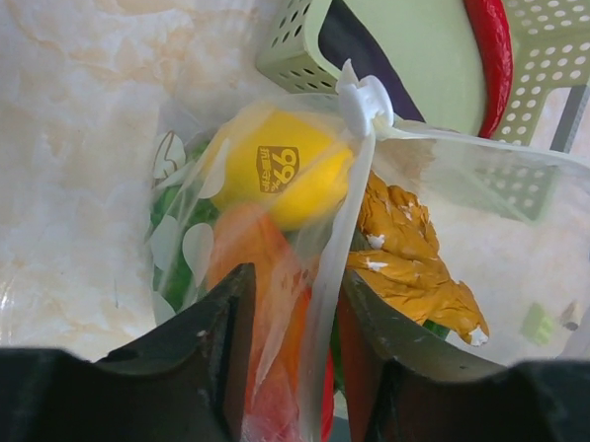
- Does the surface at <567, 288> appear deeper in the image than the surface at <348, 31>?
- Yes
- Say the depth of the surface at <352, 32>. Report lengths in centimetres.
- Roughly 28.4 cm
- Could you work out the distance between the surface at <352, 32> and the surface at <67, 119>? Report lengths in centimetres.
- Roughly 18.6 cm
